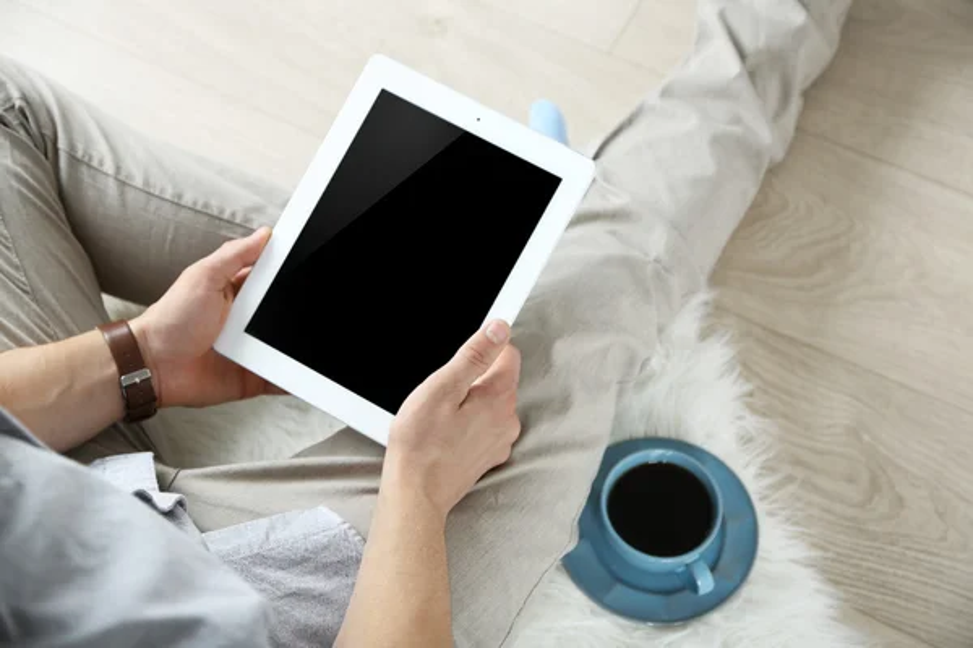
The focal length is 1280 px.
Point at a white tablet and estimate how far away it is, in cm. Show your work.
Position in the image: (401, 245)
Opposite edges: (278, 384), (514, 73)
Size in pixels = √((514 − 278)² + (384 − 73)²) = 390 px
Actual size ≈ 26.7 cm
Distance = focal length × actual size ÷ size in pixels = 1280 × 26.7 ÷ 390 = 87.6 cm
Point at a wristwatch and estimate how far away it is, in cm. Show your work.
Position in the image: (130, 371)
Opposite edges: (115, 323), (145, 418)
Size in pixels = √((145 − 115)² + (418 − 323)²) = 100 px
Actual size ≈ 6.7 cm
Distance = focal length × actual size ÷ size in pixels = 1280 × 6.7 ÷ 100 = 85.8 cm
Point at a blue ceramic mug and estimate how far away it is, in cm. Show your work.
Position in the image: (667, 566)
Opposite edges: (646, 451), (680, 588)
Size in pixels = √((680 − 646)² + (588 − 451)²) = 141 px
Actual size ≈ 10.4 cm
Distance = focal length × actual size ÷ size in pixels = 1280 × 10.4 ÷ 141 = 94.4 cm
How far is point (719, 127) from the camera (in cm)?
100.5
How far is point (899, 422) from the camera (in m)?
1.065
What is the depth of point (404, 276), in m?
0.880
